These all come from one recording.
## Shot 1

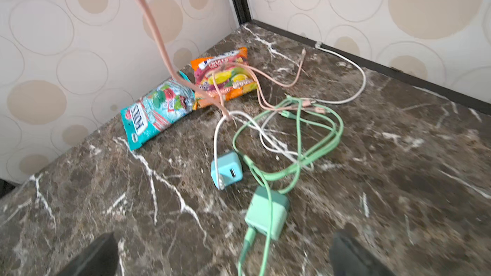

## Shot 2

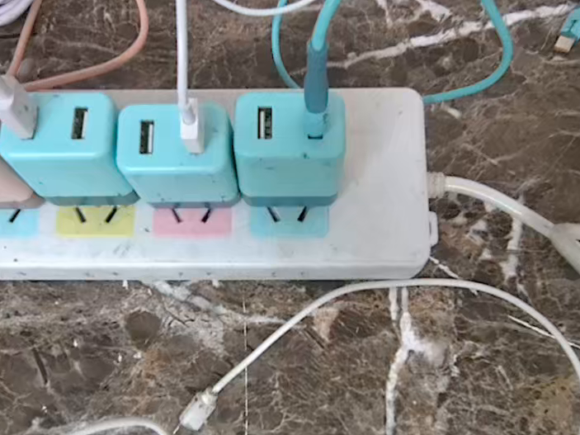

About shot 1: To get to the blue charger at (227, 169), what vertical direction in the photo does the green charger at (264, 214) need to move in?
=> up
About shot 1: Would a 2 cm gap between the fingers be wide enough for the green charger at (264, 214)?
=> no
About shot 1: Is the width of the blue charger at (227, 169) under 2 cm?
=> no
